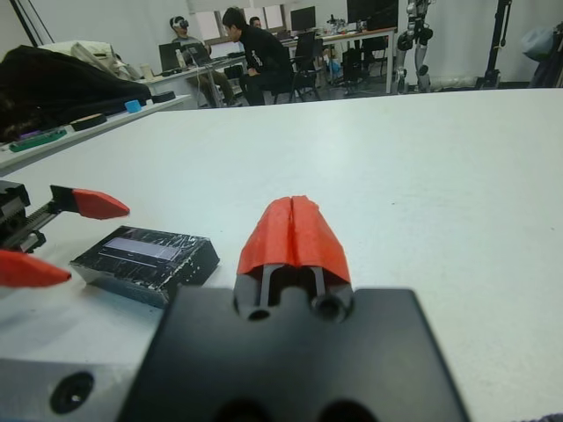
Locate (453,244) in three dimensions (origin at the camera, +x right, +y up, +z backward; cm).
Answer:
(12.1, -1.3, -19.5)

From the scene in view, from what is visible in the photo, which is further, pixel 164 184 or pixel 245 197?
pixel 164 184

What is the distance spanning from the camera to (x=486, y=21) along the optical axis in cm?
244.3

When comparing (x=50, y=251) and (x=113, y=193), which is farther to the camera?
(x=113, y=193)

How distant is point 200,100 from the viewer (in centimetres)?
319.3

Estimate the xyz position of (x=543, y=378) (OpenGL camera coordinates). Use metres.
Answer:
(0.116, -0.069, -0.116)

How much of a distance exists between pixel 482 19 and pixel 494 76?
54.0 cm

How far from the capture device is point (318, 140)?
1.445 feet

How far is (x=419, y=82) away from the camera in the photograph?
8.858 ft

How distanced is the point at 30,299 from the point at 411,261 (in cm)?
31.7

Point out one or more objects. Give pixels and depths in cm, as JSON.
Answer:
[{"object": "lid", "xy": [145, 259], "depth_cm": 20.3}]

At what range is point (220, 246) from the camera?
241 millimetres

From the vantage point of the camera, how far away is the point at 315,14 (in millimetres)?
3319

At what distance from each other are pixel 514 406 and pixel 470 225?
136mm

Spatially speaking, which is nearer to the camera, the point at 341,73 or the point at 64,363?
the point at 64,363

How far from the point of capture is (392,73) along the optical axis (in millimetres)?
2951

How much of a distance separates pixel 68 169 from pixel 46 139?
1.438 ft

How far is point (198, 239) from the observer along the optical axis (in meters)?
0.209
